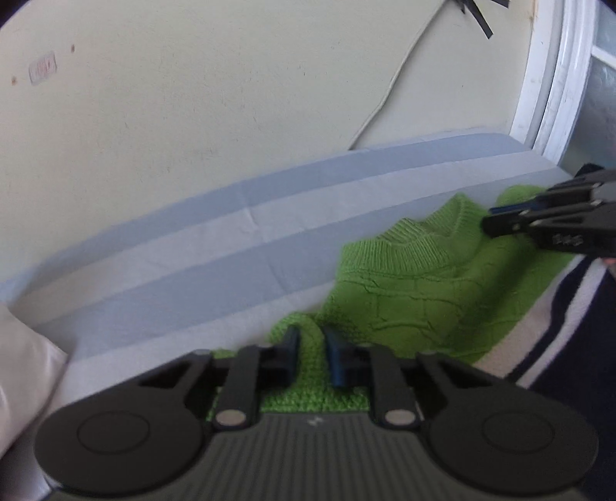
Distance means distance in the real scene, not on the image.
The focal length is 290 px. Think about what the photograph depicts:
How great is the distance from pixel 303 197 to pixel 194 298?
0.489ft

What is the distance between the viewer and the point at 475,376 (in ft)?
0.24

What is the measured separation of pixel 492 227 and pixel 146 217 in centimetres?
36.1

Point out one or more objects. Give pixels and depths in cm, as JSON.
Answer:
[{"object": "wall", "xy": [215, 100], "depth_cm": 25.4}, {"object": "green knit sweater", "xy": [427, 293], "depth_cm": 18.3}, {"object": "striped bed sheet", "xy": [215, 246], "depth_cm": 25.0}]

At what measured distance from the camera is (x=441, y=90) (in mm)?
342

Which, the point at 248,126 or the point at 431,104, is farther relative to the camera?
the point at 431,104

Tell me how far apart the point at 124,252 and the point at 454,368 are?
305 millimetres

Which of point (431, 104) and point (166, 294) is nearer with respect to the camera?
point (166, 294)

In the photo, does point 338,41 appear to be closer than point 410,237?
No

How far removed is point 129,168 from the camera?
0.853ft

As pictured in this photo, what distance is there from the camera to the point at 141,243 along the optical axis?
26.3 cm

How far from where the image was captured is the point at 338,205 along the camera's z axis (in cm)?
27.5

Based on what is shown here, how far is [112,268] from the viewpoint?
24.0 cm

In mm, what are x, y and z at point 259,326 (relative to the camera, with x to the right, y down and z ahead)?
(-38, 40, 195)

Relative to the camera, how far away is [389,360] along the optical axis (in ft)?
0.29

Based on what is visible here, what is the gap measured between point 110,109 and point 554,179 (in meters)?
0.59

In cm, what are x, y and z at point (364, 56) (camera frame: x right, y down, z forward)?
(5.9, -25.2, 27.3)

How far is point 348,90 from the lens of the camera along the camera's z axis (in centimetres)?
30.3
